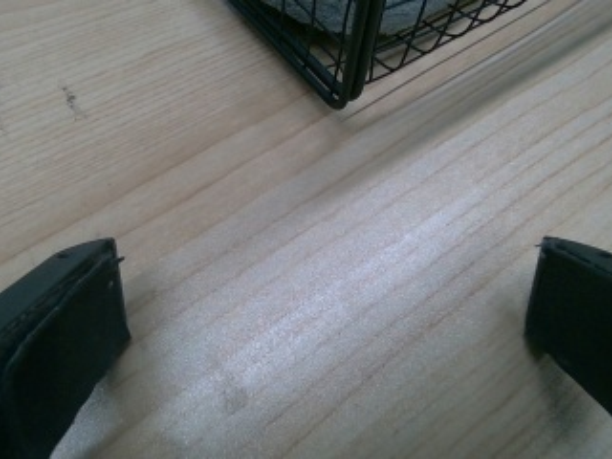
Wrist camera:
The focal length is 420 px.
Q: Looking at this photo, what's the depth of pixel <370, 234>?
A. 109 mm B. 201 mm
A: A.
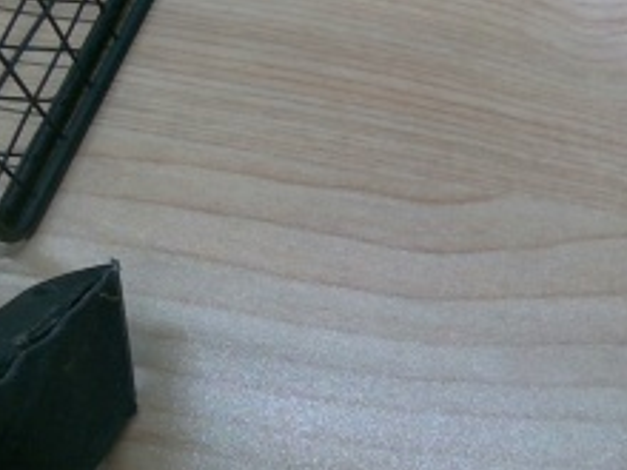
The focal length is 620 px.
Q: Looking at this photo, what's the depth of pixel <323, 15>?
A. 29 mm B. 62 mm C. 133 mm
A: C.
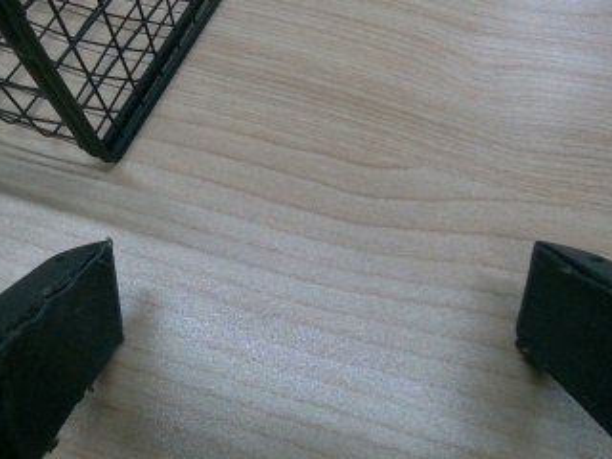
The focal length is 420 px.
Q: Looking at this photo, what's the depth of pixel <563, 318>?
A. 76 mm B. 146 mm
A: A.
